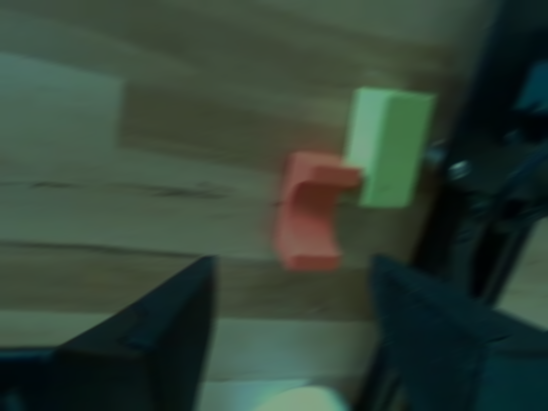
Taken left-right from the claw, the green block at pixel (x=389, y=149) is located 5.7 centimetres right.
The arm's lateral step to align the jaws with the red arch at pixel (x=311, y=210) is 1.8 centimetres right.
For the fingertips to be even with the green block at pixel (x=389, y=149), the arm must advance 9.7 centimetres.
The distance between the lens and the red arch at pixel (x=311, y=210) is 21.6 centimetres.
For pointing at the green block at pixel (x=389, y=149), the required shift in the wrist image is up.
